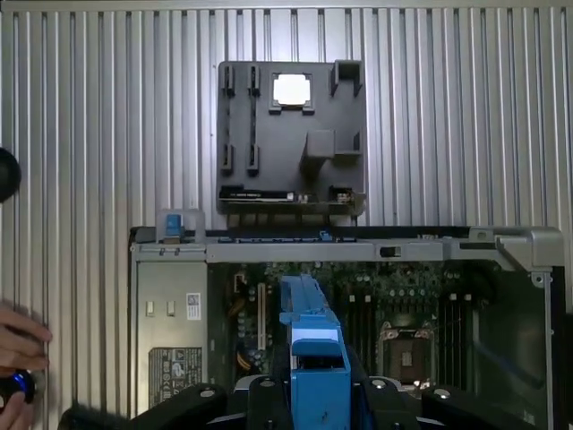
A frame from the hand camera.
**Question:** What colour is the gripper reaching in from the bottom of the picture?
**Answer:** Blue and black

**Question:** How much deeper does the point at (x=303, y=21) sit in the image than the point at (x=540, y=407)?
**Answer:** 15.3 cm farther.

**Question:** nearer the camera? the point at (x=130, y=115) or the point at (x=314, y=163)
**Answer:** The point at (x=314, y=163) is in front.

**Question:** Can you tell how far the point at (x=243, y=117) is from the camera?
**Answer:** Its depth is about 49.1 cm.

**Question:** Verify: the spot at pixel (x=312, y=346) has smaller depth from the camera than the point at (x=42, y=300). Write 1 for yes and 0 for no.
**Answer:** 1

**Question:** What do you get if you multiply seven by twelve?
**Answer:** Seven multiplied by twelve is eighty-four.

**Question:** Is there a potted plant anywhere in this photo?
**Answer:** No, there isn't

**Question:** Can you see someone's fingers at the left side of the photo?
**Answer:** Yes, at the lower left

